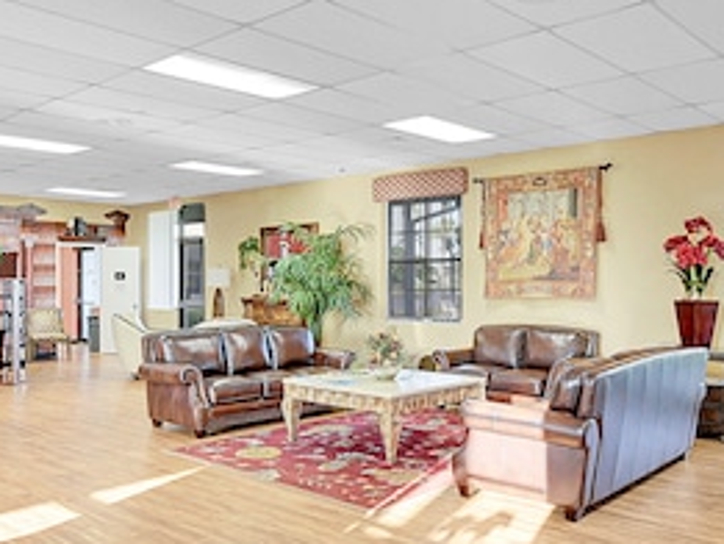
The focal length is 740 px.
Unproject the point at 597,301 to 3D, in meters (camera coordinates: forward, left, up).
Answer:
(7.70, -2.47, -0.30)

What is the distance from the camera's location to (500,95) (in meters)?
5.82

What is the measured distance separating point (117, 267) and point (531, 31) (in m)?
10.9

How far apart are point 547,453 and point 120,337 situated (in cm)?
744

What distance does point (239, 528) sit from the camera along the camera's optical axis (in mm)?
4094

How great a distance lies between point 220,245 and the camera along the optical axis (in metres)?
12.2

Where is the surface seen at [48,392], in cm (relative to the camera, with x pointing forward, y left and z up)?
(918, 384, -148)

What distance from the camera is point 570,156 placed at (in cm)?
793

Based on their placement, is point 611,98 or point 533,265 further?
point 533,265

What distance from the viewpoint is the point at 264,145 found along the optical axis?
793 centimetres

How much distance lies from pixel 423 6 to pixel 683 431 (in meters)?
3.75

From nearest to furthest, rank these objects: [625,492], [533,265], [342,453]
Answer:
1. [625,492]
2. [342,453]
3. [533,265]

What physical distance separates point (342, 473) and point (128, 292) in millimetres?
9629

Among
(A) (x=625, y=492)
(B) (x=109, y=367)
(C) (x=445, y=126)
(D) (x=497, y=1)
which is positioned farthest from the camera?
(B) (x=109, y=367)

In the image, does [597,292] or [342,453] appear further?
[597,292]

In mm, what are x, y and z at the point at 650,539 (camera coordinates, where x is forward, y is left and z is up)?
(3946, -1543, -1428)

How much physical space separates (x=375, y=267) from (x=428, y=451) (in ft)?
14.1

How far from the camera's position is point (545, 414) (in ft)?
14.2

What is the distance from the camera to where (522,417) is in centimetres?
443

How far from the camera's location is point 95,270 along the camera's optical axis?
14.9m

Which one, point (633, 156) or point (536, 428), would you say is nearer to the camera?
point (536, 428)

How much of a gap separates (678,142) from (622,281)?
1.47m

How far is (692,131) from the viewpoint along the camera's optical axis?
277 inches
